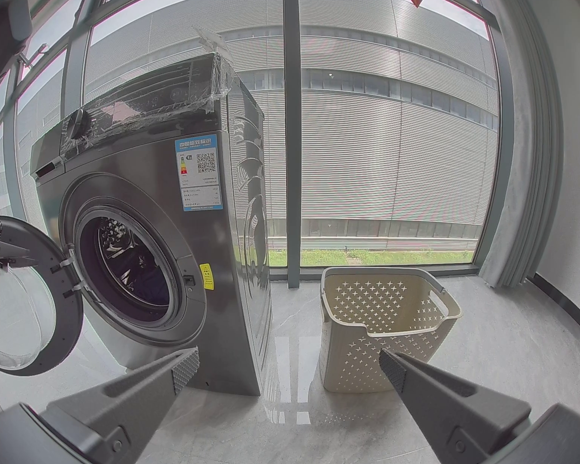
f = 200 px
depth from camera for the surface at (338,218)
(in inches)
approximately 42.5in
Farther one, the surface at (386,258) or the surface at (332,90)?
the surface at (386,258)
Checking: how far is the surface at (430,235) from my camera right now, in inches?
approximately 44.5in
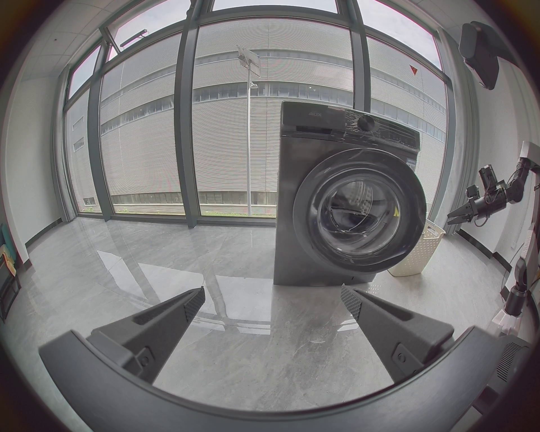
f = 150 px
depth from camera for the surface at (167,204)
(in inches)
approximately 54.9in
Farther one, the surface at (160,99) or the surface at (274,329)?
the surface at (160,99)
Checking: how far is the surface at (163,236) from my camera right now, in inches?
approximately 45.0in
